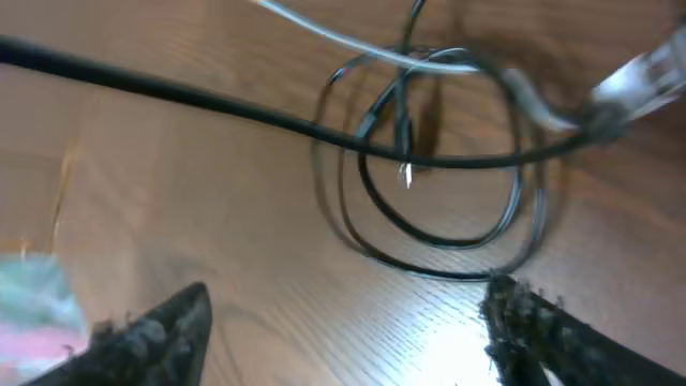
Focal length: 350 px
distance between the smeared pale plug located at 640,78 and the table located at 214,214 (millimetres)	348
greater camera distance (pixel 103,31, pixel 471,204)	pixel 103,31
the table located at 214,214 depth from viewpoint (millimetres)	366
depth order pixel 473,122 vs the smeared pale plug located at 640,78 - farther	pixel 473,122
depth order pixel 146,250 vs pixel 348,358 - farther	pixel 146,250
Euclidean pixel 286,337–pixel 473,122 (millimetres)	216
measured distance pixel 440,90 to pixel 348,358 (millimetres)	192
